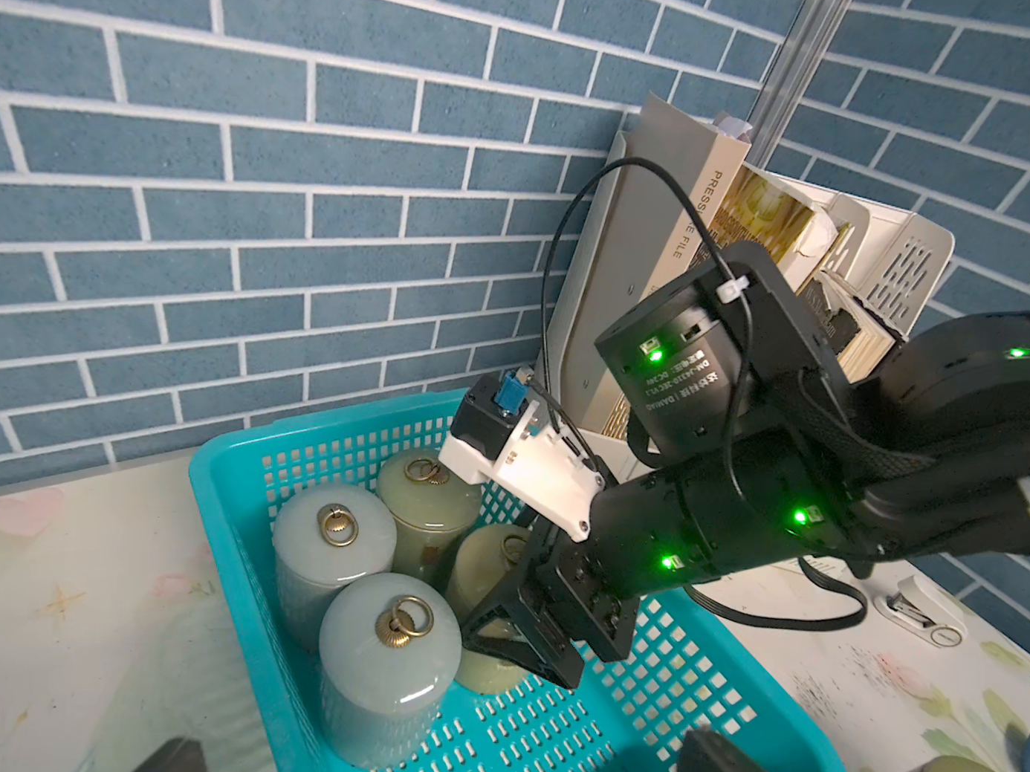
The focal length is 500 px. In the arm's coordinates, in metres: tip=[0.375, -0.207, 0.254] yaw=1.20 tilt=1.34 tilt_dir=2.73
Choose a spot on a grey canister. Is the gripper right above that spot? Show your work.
Grey canister: pixel (390, 642)
Spot straight below the gripper: below the image
Offset right in the image ≈ 0.001 m
Offset up in the image ≈ 0.105 m
Image right, in the arm's axes = (cos(yaw), sin(yaw)) = (cos(1.20), sin(1.20)) = (0.362, 0.932)
Image up, in the arm's axes = (-sin(yaw), cos(yaw)) = (-0.932, 0.362)
Move = offset right × image right + offset up × image up = 0.001 × (0.362, 0.932) + 0.105 × (-0.932, 0.362) = (-0.097, 0.039) m
Goal = tip + move = (0.375, -0.207) + (-0.097, 0.039) = (0.278, -0.168) m
Length of the move = √((-0.097)² + 0.039²) = 0.105 m
Lined up (within 0.02 m)? 0.105 ≥ 0.02, so no
